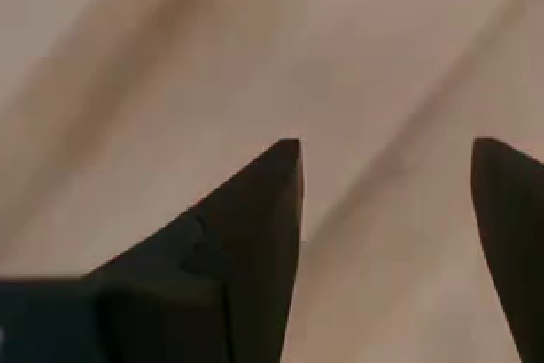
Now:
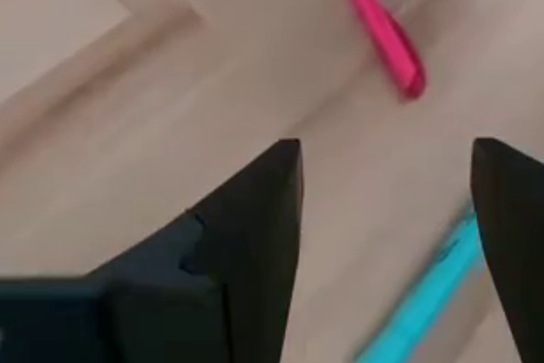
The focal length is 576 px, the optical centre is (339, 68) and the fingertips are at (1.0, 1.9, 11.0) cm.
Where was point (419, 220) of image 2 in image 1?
out of view
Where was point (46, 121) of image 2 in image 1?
[175, 7]
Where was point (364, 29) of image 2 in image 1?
out of view
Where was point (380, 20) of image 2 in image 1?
out of view
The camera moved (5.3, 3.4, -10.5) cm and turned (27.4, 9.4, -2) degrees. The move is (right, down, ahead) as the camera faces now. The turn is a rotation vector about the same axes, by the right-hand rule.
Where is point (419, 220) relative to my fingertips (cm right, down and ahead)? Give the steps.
Same point in image 1: out of view, so can't triangulate
Depth by eye ≈ 29.7 cm
Right of the camera = (x - centre x) · depth / focal length = (419 - 339) · 29.7 / 576 = 4.1 cm
Down from the camera = (y - centre y) · depth / focal length = (220 - 68) · 29.7 / 576 = 7.8 cm
Offset = (right, down, depth) - fingertips = (4.1, 7.8, 29.7) - (1.0, 1.9, 11.0) = (3.1, 5.9, 18.7) cm
Between the fingers? no
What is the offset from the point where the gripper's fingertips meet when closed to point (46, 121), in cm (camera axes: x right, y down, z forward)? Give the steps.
Same point in image 1: (175, 7)
Lens distortion: small
Without the rotation = (175, 7) rotated by (-27.4, -9.4, 2) degrees = (47, 291)
Shift in y = 291 - 121 = 170 px
Pixels from centre = 291 - 68 = 223 px
Depth = (focal length · move down - pixels from centre · move ahead) / shift = (576 · 3.4 - 223 · (-10.5)) / 170 = (1958.4 - (-2341.5)) / 170 = 4299.9 / 170 = 25.3 cm
Right of the camera = (x - centre x) · depth / focal length = (46 - 339) · 25.3 / 576 = -12.9 cm
Down from the camera = (y - centre y) · depth / focal length = (121 - 68) · 25.3 / 576 = 2.3 cm
Offset = (right, down, depth) - fingertips = (-12.9, 2.3, 25.3) - (1.0, 1.9, 11.0) = (-13.9, 0.4, 14.3) cm
Between the fingers? no
